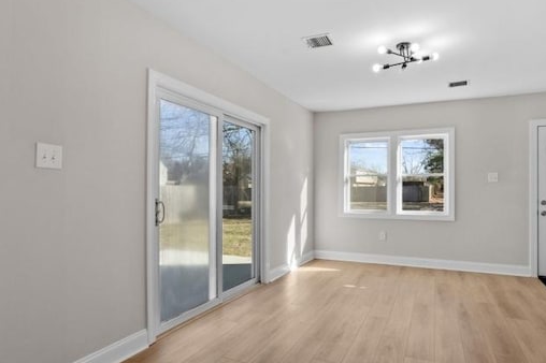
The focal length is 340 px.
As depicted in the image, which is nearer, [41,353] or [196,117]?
[41,353]

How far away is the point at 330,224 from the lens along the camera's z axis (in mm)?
5952

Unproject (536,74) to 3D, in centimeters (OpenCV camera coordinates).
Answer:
(314, -127, 397)

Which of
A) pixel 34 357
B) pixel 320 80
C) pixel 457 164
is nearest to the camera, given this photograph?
pixel 34 357

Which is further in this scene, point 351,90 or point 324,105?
point 324,105

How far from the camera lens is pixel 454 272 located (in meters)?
4.90

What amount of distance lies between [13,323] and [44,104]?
1200 millimetres

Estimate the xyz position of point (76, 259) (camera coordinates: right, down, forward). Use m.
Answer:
(-1.21, 0.49, 2.18)

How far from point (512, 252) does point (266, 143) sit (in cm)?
385

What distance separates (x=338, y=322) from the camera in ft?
10.0

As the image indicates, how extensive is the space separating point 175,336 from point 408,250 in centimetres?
392

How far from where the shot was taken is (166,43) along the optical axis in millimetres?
2936

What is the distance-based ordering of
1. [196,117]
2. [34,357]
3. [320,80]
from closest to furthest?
[34,357], [196,117], [320,80]

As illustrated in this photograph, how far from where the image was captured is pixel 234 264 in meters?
4.00

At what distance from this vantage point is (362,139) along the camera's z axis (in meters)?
5.79

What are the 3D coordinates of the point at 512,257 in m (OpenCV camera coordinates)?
(3.45, 1.09, 4.72)

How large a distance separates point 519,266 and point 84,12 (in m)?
5.74

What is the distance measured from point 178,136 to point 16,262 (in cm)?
161

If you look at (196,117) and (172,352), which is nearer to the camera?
(172,352)

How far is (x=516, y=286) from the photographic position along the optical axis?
4.13 m

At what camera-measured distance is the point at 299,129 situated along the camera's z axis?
556cm

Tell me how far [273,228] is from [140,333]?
7.70 feet

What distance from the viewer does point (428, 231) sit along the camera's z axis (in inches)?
207
